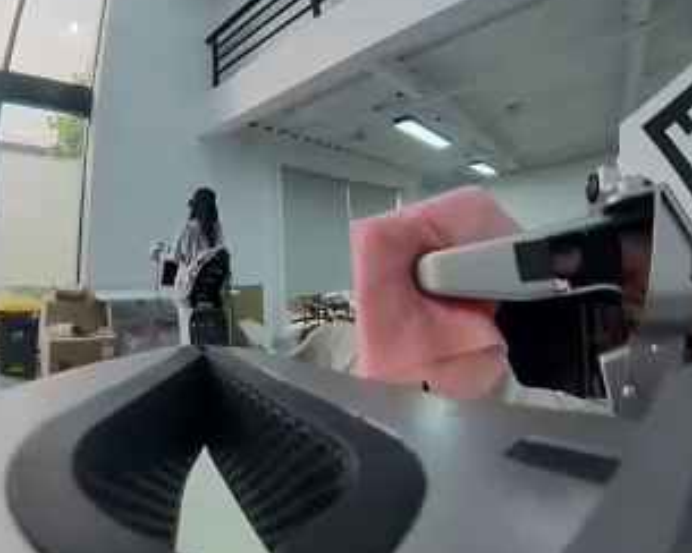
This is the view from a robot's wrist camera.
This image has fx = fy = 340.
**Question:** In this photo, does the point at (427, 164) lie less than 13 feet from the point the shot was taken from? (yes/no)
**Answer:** No

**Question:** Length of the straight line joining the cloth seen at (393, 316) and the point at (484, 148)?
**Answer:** 20.0 feet

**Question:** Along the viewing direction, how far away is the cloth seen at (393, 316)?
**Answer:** 0.7 feet

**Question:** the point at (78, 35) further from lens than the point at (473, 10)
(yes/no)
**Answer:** Yes

